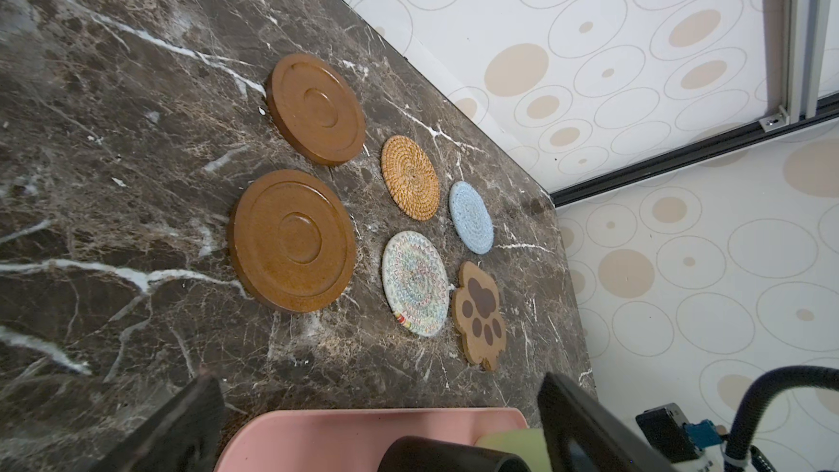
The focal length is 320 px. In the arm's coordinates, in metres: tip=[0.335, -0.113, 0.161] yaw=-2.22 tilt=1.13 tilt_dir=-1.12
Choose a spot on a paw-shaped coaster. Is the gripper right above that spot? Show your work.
Paw-shaped coaster: at (476, 299)
Spot straight below the gripper: (201, 393)
Offset right in the image ≈ 0.315 m
Offset up in the image ≈ 0.097 m
Image right, in the arm's axes = (cos(yaw), sin(yaw)) = (cos(-2.22), sin(-2.22)) = (-0.605, -0.797)
Image up, in the arm's axes = (-sin(yaw), cos(yaw)) = (0.797, -0.605)
Move = offset right × image right + offset up × image up = 0.315 × (-0.605, -0.797) + 0.097 × (0.797, -0.605) = (-0.113, -0.310) m
New position = tip + move = (0.335, -0.113) + (-0.113, -0.310) = (0.222, -0.423) m
Distance to move = √((-0.113)² + (-0.310)²) = 0.330 m
Lined up (within 0.02 m)? 0.330 ≥ 0.02, so no
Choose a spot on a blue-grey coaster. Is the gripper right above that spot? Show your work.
Blue-grey coaster: at (470, 215)
Spot straight below the gripper: (201, 393)
Offset right in the image ≈ 0.320 m
Offset up in the image ≈ 0.212 m
Image right, in the arm's axes = (cos(yaw), sin(yaw)) = (cos(-2.22), sin(-2.22)) = (-0.605, -0.797)
Image up, in the arm's axes = (-sin(yaw), cos(yaw)) = (0.797, -0.605)
Move = offset right × image right + offset up × image up = 0.320 × (-0.605, -0.797) + 0.212 × (0.797, -0.605) = (-0.025, -0.383) m
New position = tip + move = (0.335, -0.113) + (-0.025, -0.383) = (0.310, -0.496) m
Distance to move = √((-0.025)² + (-0.383)²) = 0.384 m
Lined up (within 0.02 m)? 0.384 ≥ 0.02, so no
